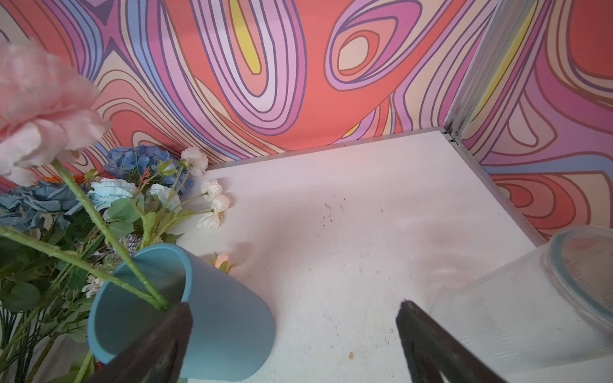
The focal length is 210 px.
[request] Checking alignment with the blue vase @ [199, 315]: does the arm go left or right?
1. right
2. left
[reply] 2. left
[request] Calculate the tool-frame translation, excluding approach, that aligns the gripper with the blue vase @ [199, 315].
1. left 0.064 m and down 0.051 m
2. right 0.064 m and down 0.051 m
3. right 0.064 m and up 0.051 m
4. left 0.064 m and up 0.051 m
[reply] 1. left 0.064 m and down 0.051 m
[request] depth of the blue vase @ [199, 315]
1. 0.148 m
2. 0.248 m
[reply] 1. 0.148 m
